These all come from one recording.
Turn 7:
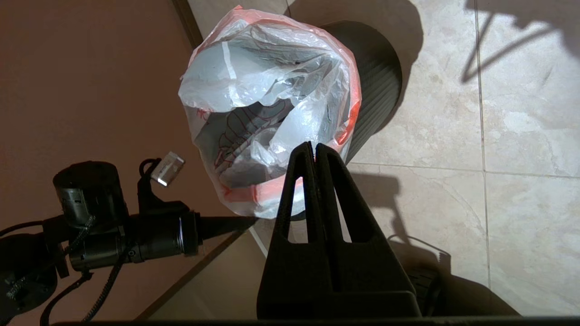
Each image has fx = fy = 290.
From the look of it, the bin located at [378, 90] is 17 inches from the camera.
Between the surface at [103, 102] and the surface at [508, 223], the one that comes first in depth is the surface at [508, 223].
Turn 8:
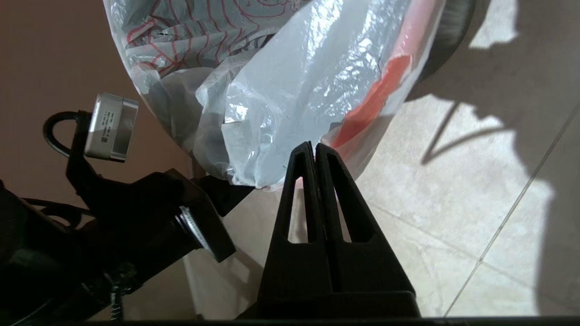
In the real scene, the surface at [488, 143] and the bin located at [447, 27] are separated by 6 inches, point to point.
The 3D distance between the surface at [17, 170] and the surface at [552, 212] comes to 30 inches.
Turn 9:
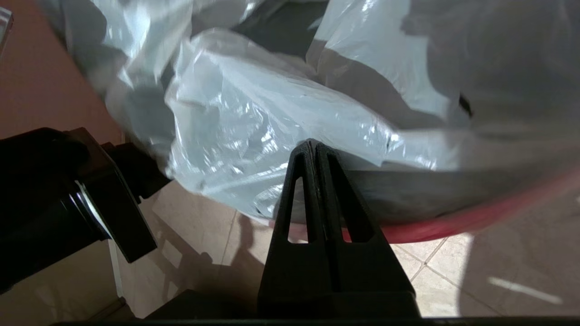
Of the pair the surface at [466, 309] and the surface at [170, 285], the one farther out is the surface at [170, 285].
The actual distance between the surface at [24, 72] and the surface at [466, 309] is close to 29 inches.
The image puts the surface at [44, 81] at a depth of 19 inches.
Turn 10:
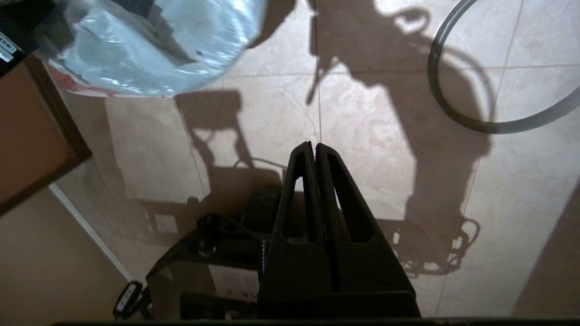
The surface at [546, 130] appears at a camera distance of 20 inches.
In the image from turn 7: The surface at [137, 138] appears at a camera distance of 27 inches.
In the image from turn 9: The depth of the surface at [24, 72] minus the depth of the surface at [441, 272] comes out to 3 inches.
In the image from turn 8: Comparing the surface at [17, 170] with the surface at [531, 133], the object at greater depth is the surface at [17, 170].
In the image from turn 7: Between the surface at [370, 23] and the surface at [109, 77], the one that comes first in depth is the surface at [370, 23].
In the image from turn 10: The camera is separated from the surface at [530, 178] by 22 inches.
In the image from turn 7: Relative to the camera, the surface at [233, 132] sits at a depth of 18 inches.
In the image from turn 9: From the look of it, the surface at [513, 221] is 12 inches from the camera.
